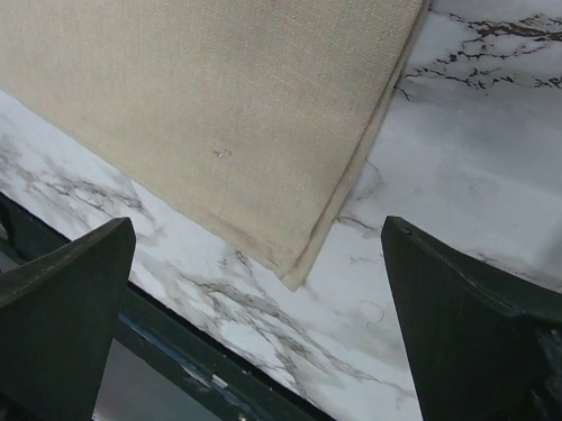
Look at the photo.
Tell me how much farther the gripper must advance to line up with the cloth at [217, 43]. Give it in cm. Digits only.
9.1

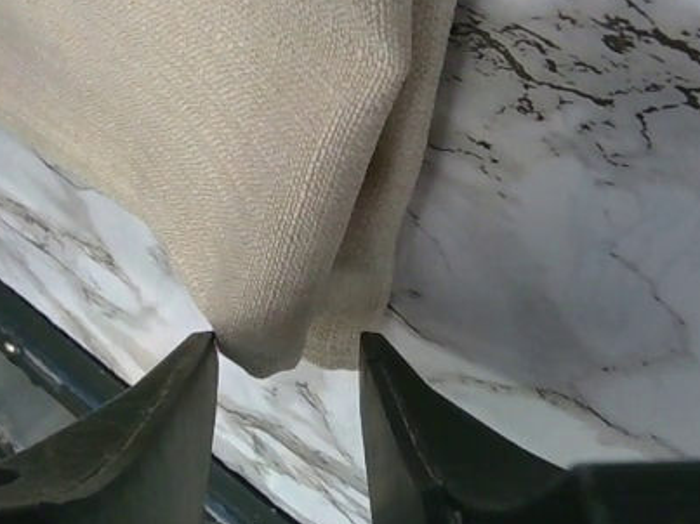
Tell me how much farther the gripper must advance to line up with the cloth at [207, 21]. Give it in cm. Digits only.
3.1

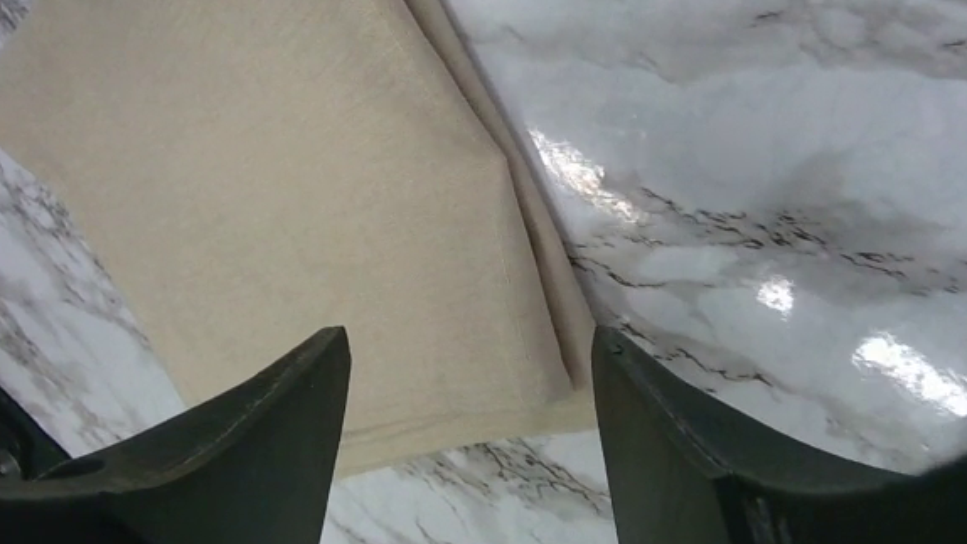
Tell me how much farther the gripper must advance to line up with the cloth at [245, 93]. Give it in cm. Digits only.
13.6

